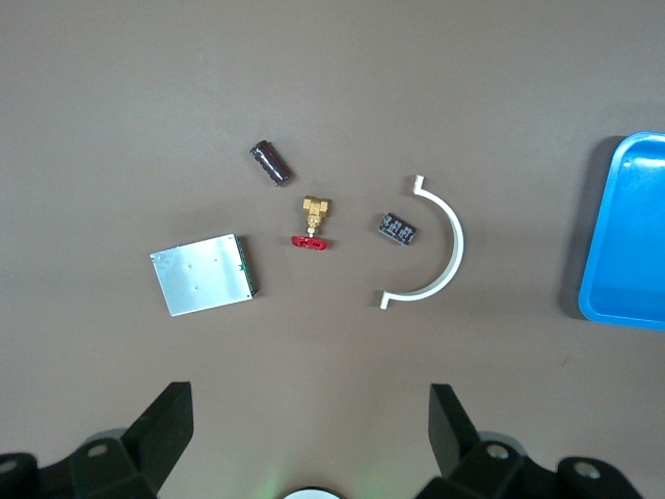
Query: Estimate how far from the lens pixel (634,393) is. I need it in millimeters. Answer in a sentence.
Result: From the viewpoint of this photo, pixel (634,393) is 620 mm away.
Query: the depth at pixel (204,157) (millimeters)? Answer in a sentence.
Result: The camera is separated from pixel (204,157) by 586 mm.
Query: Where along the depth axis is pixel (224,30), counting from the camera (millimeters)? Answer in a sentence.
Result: From the viewpoint of this photo, pixel (224,30) is 550 mm away.
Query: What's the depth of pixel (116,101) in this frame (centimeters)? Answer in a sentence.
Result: The range from the camera to pixel (116,101) is 57.7 cm.
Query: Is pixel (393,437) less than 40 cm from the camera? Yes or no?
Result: No.
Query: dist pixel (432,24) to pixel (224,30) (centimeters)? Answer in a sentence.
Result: The segment joining pixel (432,24) and pixel (224,30) has a length of 28.3 cm.
